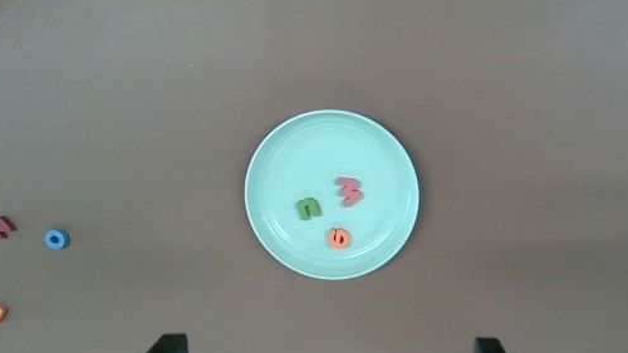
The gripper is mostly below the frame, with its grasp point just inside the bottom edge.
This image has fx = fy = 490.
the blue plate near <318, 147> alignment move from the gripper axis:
Left 4.2 cm; up 4.1 cm
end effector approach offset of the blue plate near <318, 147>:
40.3 cm
